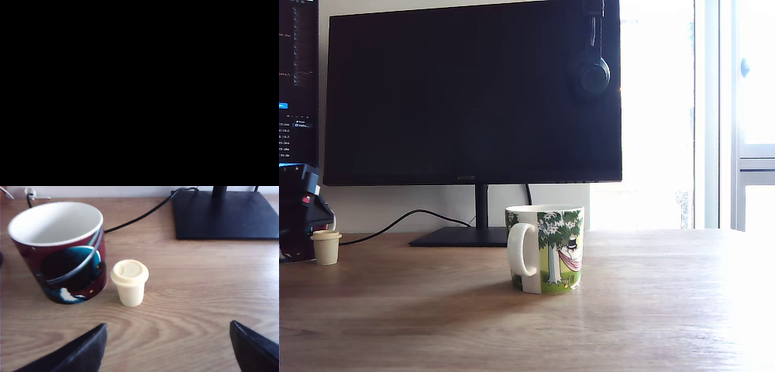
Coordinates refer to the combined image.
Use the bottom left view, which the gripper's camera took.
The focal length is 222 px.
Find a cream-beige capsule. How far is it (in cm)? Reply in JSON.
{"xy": [129, 283], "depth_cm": 20.9}
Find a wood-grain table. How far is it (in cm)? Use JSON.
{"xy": [197, 302], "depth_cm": 24.5}
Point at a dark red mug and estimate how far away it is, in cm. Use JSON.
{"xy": [59, 255], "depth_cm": 19.0}
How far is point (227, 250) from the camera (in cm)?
32.4
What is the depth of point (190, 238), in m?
0.339
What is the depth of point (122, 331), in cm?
21.5
